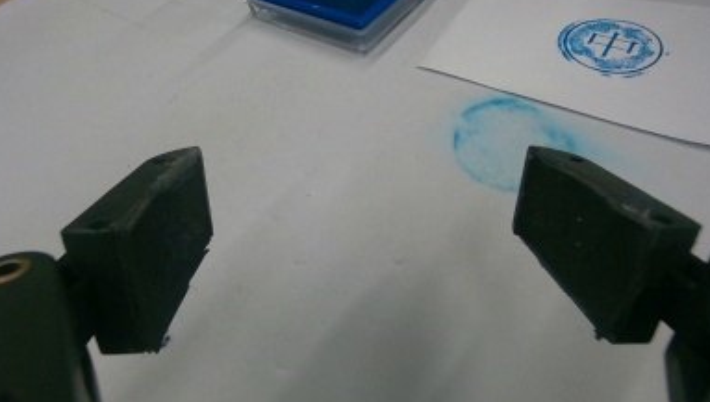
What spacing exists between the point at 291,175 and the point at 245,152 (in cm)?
2.7

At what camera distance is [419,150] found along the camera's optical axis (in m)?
0.17

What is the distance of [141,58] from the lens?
235 millimetres

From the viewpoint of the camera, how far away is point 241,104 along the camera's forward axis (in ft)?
0.65

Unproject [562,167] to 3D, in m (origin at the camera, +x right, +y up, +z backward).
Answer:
(0.044, 0.007, -0.087)

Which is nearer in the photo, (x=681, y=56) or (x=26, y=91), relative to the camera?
(x=681, y=56)

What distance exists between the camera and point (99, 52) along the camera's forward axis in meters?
0.25

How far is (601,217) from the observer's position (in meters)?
0.08

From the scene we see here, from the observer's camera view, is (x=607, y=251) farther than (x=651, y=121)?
No

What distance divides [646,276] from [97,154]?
0.714 feet

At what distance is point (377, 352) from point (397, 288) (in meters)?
0.02

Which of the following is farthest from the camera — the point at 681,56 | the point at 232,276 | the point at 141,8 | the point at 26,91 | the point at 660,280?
the point at 141,8

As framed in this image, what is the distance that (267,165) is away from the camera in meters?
0.17

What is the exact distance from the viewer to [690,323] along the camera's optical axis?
0.06m

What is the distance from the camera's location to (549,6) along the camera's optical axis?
207mm

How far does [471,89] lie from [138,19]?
0.741 ft

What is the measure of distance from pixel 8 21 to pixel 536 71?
36.7cm

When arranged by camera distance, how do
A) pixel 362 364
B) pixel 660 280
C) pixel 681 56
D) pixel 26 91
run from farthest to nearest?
pixel 26 91, pixel 681 56, pixel 362 364, pixel 660 280

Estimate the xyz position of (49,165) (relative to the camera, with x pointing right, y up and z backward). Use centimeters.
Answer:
(-15.1, 1.7, -19.3)

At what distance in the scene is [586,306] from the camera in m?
0.08

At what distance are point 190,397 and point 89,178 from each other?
118 mm

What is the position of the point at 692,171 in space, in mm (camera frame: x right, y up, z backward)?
(119, 10, -144)

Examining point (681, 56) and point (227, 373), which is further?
point (681, 56)
